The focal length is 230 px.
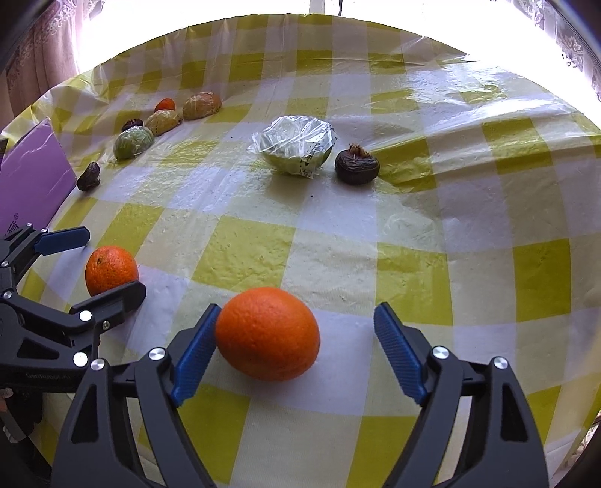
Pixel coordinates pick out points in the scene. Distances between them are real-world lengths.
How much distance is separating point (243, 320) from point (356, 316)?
6.9cm

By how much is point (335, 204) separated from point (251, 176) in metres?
0.079

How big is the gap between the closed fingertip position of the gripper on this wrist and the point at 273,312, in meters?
0.046

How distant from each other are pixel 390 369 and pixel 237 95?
15.83 inches

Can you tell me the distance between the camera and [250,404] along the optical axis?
0.315 feet

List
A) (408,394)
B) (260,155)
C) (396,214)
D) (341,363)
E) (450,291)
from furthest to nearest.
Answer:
(260,155), (396,214), (450,291), (341,363), (408,394)

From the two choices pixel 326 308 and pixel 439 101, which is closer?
pixel 326 308

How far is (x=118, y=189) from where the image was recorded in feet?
0.634

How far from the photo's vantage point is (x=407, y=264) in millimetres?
147

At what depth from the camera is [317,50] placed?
10.72 inches

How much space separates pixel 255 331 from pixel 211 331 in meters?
0.029

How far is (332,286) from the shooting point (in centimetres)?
13.7

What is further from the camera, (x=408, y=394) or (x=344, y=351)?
(x=344, y=351)

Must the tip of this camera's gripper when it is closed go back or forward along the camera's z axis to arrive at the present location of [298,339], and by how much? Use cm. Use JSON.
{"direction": "back", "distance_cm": 4.6}

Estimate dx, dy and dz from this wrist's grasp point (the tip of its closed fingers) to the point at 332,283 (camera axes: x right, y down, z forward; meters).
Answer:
(0.019, -0.015, 0.009)

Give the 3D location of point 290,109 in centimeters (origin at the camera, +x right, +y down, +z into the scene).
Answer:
(-1.3, -18.8, 27.5)

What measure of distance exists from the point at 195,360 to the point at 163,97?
46.6 centimetres

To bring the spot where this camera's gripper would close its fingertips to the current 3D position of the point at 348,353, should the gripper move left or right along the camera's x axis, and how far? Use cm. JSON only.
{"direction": "right", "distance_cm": 2.5}

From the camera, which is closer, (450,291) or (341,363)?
(341,363)

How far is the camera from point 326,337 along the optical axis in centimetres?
11.9

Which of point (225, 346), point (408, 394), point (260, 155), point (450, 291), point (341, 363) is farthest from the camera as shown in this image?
point (260, 155)

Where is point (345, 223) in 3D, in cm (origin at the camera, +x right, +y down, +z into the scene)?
(3.3, -1.7, 16.7)

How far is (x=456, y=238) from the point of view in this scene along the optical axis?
5.87 inches

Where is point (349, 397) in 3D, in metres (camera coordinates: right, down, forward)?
(0.026, 0.077, 0.099)

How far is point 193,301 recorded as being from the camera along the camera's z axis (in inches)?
5.03

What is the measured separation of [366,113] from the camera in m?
0.229

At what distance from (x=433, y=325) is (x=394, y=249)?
2.34 inches
